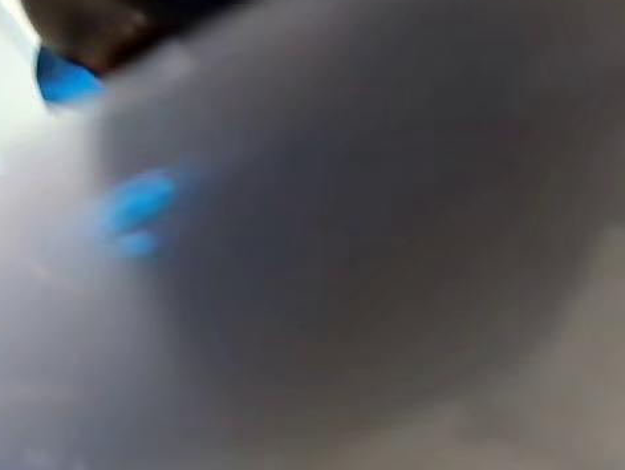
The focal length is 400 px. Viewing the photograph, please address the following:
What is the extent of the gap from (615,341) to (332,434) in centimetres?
6.5

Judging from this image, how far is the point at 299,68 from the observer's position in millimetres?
126

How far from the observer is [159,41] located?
0.065 metres

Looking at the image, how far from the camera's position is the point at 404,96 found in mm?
94

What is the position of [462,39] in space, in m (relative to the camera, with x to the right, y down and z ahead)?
(0.035, -0.046, 0.093)

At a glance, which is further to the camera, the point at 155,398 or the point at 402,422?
the point at 155,398

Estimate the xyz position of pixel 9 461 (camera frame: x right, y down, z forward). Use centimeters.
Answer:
(-9.3, 7.0, 12.8)

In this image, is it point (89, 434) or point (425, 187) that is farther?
point (89, 434)

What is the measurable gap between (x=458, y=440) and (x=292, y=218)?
0.064m

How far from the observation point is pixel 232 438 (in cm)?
8.9

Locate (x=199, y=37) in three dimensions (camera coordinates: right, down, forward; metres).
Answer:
(-0.017, -0.030, 0.065)

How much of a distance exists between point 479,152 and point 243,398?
0.077 metres

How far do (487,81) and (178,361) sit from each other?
0.371ft

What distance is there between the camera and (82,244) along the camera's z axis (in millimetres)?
114

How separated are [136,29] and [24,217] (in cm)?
7.9

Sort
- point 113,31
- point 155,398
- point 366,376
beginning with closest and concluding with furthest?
1. point 113,31
2. point 366,376
3. point 155,398

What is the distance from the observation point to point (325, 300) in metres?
0.094

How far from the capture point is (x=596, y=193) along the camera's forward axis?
8.4cm

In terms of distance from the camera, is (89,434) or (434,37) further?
(89,434)

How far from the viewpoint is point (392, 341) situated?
88 millimetres

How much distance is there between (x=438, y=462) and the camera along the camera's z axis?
0.261ft

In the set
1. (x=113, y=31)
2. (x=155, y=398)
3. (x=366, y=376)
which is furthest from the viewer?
(x=155, y=398)
